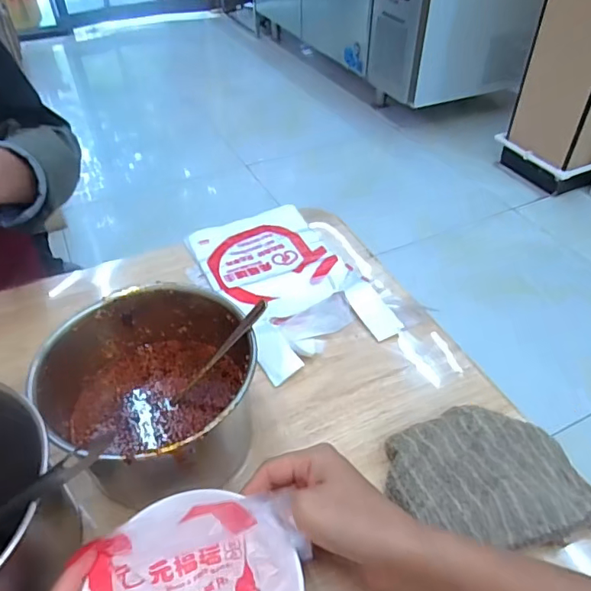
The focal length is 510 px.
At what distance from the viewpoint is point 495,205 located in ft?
6.35

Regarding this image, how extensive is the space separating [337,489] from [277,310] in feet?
0.82

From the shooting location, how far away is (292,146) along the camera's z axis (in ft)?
8.04

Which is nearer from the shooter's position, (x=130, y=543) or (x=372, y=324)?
(x=130, y=543)

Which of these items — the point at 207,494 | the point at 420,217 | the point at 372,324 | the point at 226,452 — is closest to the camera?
the point at 207,494

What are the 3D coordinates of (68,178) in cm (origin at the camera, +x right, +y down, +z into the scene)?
(-32.5, -16.7, 72.3)

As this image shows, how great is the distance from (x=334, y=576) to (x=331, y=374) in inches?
7.05

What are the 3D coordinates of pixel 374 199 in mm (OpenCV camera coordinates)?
(333, -404, 2134)

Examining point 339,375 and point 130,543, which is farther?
point 339,375

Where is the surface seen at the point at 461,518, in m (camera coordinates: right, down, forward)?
(0.116, 0.155, 0.352)

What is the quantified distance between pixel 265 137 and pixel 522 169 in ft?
3.79

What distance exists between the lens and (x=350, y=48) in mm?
2432

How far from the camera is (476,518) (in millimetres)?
353

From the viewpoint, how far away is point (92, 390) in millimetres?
425

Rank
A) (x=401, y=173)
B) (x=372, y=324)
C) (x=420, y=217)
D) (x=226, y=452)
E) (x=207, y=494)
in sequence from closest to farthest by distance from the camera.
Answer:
(x=207, y=494) → (x=226, y=452) → (x=372, y=324) → (x=420, y=217) → (x=401, y=173)

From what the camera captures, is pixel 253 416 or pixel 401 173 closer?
pixel 253 416

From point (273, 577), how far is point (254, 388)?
0.20m

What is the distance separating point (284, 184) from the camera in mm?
2202

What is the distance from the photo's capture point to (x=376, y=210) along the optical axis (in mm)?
2089

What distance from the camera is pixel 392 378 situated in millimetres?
479

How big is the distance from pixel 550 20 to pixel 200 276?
178.1cm

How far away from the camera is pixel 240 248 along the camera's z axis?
61.4cm

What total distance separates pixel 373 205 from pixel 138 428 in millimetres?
1834
